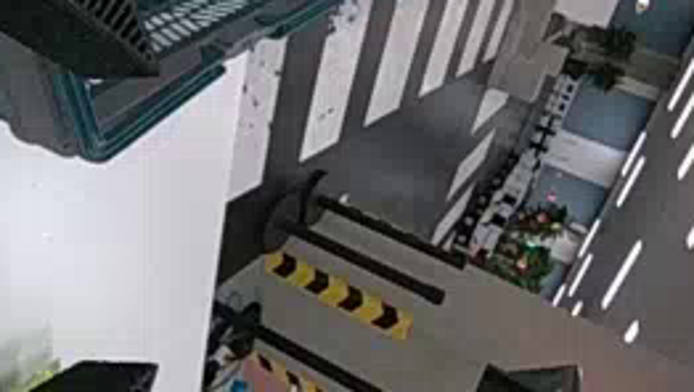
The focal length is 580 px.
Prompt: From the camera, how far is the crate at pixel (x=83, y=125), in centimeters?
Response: 27.3 centimeters

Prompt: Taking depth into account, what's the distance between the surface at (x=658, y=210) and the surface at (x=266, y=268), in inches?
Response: 283.6 inches

